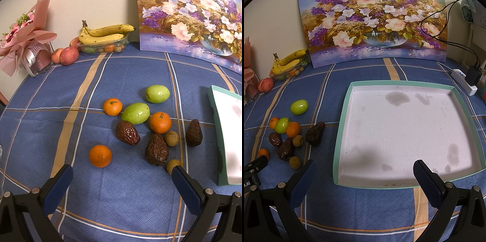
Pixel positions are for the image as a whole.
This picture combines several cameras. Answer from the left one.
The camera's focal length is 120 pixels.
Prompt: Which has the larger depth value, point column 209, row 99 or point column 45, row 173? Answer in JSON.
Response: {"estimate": "point column 209, row 99"}

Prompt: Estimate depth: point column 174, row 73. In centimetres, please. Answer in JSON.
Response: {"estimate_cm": 28.6}

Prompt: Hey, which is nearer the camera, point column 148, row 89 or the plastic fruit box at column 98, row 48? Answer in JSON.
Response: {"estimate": "point column 148, row 89"}

